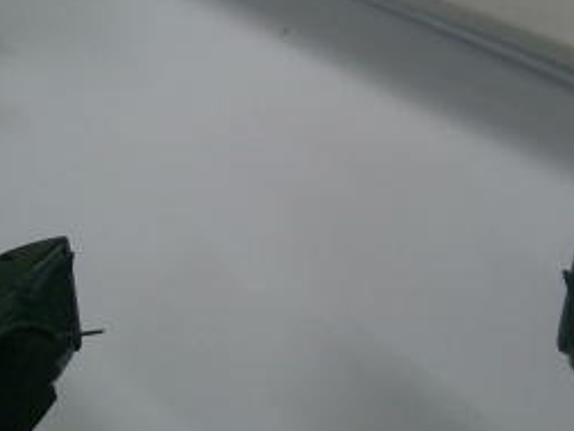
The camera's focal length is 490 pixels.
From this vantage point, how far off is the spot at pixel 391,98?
approximately 206 mm

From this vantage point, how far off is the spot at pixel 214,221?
approximately 177 mm

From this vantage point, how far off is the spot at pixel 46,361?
approximately 74 mm

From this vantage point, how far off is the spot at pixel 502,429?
approximately 130 mm

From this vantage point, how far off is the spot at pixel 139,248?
approximately 173 mm

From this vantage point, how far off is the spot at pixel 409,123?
approximately 197 mm

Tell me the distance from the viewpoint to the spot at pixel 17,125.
approximately 216 mm

